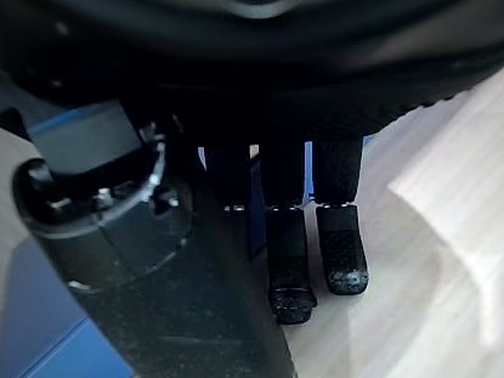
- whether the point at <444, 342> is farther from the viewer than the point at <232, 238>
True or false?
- true
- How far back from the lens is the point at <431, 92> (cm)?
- 6.3 cm
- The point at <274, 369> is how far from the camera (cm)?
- 7.9 cm
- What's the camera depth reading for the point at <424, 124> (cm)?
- 21.9 cm
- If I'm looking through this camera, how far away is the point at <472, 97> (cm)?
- 21.5 cm
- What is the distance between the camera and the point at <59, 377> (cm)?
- 15.4 cm
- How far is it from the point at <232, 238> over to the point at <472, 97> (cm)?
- 20.0 cm
